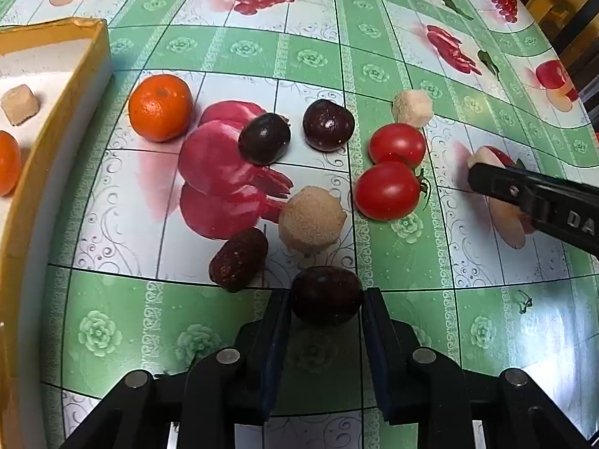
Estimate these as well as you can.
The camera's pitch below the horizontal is 64 deg.
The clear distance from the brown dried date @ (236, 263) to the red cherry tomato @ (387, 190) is 0.05 meters.
